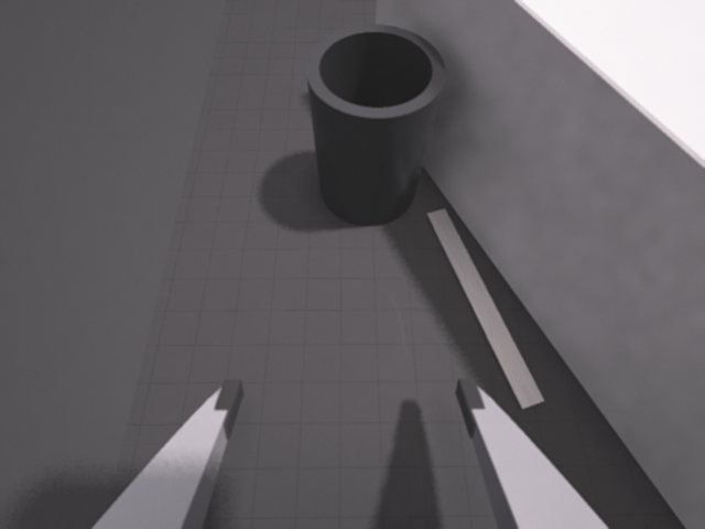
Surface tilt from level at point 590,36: 0°
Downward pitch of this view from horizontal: 64°
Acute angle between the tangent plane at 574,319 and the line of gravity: 0°
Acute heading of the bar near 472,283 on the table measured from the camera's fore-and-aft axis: 19°
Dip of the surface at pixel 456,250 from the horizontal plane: 0°
